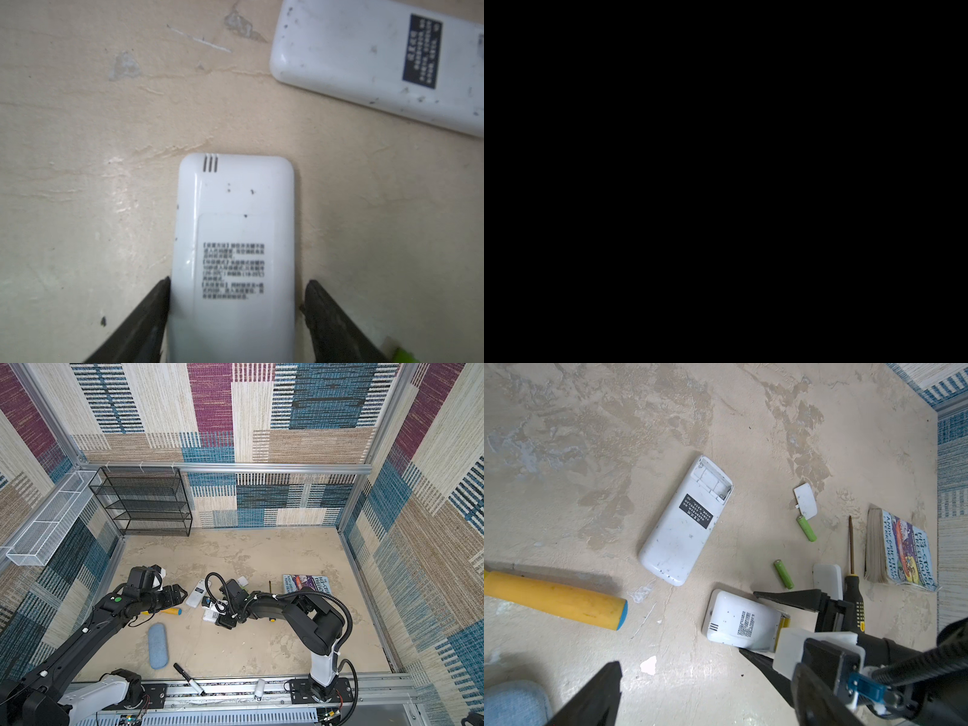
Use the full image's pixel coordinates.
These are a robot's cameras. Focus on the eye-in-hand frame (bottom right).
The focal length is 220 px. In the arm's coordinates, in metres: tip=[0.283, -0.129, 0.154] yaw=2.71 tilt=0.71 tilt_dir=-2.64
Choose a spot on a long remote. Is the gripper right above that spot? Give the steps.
Long remote: pixel (672, 551)
Spot straight below the gripper: (639, 616)
Gap right in the image ≈ 0.027 m
Gap up in the image ≈ 0.060 m
Image right, in the arm's axes = (cos(yaw), sin(yaw)) = (cos(2.71), sin(2.71)) = (-0.908, 0.418)
Image up, in the arm's axes = (-sin(yaw), cos(yaw)) = (-0.418, -0.908)
Move = gap right × image right + gap up × image up = 0.027 × (-0.908, 0.418) + 0.060 × (-0.418, -0.908) = (-0.050, -0.043) m
Target = tip + move = (0.283, -0.129) + (-0.050, -0.043) = (0.233, -0.172) m
Length of the move = √((-0.050)² + (-0.043)²) = 0.066 m
Lined up (within 0.02 m)? 0.066 ≥ 0.02, so no
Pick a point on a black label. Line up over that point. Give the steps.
Black label: pixel (695, 516)
Spot straight below the gripper: (639, 616)
Gap right in the image ≈ 0.051 m
Gap up in the image ≈ 0.096 m
Image right, in the arm's axes = (cos(yaw), sin(yaw)) = (cos(2.71), sin(2.71)) = (-0.908, 0.418)
Image up, in the arm's axes = (-sin(yaw), cos(yaw)) = (-0.418, -0.908)
Move = gap right × image right + gap up × image up = 0.051 × (-0.908, 0.418) + 0.096 × (-0.418, -0.908) = (-0.086, -0.066) m
Target = tip + move = (0.283, -0.129) + (-0.086, -0.066) = (0.197, -0.195) m
Length of the move = √((-0.086)² + (-0.066)²) = 0.108 m
Lined up before moving (within 0.02 m)? 0.108 ≥ 0.02, so no
